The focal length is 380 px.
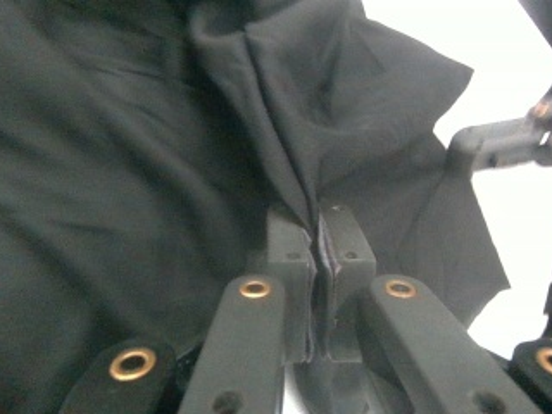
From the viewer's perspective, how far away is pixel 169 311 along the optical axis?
0.332 ft

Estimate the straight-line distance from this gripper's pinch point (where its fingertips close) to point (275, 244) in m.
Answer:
0.028

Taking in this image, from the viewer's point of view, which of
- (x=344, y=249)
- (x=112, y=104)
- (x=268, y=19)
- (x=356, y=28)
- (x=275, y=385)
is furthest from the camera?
(x=356, y=28)

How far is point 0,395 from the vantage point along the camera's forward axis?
7.6 cm

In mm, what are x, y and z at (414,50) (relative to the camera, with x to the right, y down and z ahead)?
(71, -80, 191)

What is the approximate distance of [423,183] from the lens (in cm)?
18.2

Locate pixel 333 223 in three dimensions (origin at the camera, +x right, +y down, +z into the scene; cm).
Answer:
(1.4, 0.4, 9.2)

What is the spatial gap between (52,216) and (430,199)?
16.0cm

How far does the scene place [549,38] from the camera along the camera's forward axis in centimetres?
35.9

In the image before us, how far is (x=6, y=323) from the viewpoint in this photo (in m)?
0.080

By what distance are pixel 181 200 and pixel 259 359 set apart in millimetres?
71

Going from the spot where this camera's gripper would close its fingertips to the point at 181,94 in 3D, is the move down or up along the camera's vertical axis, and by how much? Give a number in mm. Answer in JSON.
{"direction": "up", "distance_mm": 46}

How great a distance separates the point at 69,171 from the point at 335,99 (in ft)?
0.367

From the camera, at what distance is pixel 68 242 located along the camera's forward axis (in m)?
0.090

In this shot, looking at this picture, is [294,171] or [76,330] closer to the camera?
[76,330]

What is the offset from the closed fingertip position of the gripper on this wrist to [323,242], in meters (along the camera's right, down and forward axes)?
(0.004, 0.001, -0.026)

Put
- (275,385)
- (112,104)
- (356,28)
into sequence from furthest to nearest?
1. (356,28)
2. (112,104)
3. (275,385)

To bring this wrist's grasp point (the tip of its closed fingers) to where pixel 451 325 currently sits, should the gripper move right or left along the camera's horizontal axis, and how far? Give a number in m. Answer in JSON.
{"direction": "right", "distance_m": 0.021}

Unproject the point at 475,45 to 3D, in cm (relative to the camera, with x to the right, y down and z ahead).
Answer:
(15.6, -12.6, 29.3)

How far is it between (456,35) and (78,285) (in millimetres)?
306

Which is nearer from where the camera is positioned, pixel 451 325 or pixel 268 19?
pixel 451 325

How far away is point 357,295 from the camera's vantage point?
7.6 centimetres

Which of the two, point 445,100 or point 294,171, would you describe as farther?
point 445,100

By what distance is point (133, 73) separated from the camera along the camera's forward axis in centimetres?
11.9

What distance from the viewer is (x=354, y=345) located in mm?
78

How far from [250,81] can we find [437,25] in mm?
221

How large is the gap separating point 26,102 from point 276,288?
0.079m
